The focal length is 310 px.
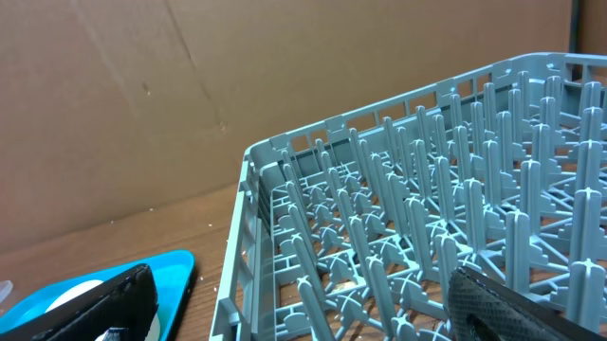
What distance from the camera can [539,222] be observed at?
289mm

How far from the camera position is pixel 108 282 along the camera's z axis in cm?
7.8

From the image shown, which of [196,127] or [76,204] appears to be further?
[76,204]

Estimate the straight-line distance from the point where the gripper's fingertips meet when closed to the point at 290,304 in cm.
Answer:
24.7

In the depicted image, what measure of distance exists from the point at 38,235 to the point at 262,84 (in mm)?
622

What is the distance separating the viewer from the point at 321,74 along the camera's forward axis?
1.833 ft

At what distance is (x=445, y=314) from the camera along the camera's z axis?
0.241m

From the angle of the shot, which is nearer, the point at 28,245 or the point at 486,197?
the point at 486,197

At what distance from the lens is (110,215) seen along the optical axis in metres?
0.676

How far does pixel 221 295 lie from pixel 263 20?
0.455m

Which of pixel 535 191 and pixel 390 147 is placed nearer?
pixel 535 191

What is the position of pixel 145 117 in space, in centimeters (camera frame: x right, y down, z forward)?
(-29.6, -9.8, 58.3)

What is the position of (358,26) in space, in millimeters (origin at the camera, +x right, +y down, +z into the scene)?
(98, -246, 526)

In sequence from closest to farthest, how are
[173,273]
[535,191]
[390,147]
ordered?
[535,191], [173,273], [390,147]

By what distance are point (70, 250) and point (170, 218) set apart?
22.0 centimetres

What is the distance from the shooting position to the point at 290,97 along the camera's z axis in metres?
0.575

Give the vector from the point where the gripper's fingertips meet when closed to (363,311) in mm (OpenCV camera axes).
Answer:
(54, 86, 166)

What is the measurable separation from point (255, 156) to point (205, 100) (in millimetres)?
168

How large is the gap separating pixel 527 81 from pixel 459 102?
10.2 centimetres

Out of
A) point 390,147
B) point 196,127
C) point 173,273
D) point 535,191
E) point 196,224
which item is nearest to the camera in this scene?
point 535,191

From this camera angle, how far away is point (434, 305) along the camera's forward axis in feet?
0.805

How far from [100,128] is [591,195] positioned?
27.79 inches

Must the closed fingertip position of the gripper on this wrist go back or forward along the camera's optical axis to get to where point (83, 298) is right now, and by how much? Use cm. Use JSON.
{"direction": "back", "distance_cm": 2.6}

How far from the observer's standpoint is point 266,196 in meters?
0.487

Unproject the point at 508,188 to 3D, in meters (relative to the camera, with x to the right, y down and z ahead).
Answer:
(0.235, 0.022, 0.345)

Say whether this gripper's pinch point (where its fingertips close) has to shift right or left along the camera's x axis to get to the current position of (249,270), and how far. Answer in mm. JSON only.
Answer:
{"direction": "left", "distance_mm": 45}

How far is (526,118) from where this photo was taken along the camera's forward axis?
18.23 inches
